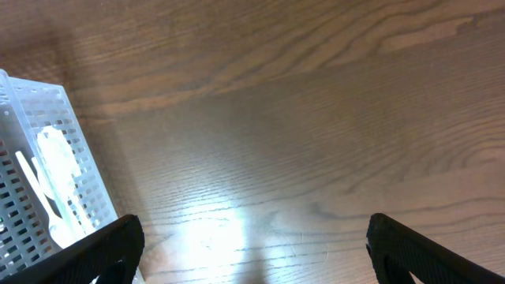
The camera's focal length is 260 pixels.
Report the depth value at the white plastic utensil located at (61, 235). [meters]
The z-distance from the camera to the white plastic utensil located at (61, 235) is 0.369 m.
Find the left/right offset of the white plastic utensil located at (61, 235) relative to the tips of the gripper. [meters]
The off-center distance of the white plastic utensil located at (61, 235) from the gripper centerline is 0.275 m to the left.
How far vertically does the white plastic utensil located at (61, 235) sit from the gripper's forward line, in the gripper's own frame (meters)?
In the tool frame, the up-or-down offset from the tool line to the white plastic utensil located at (61, 235) is 0.207 m down.
